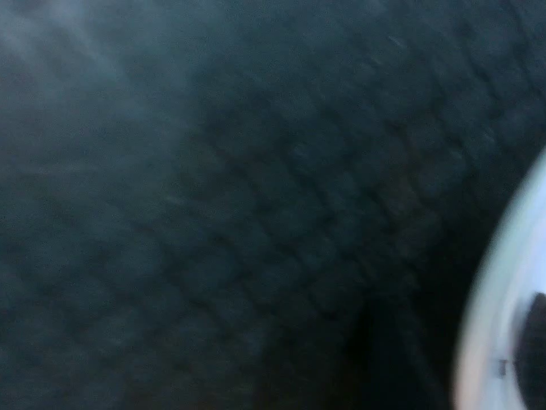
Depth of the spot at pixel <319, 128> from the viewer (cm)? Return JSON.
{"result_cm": 10.1}

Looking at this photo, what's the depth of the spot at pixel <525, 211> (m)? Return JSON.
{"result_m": 0.115}

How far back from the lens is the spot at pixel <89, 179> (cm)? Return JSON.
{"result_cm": 9.5}

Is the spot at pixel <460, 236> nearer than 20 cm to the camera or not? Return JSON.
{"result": true}

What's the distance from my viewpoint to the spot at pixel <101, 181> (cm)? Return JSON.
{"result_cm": 9.6}

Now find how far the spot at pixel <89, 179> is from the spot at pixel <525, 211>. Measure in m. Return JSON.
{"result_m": 0.093}

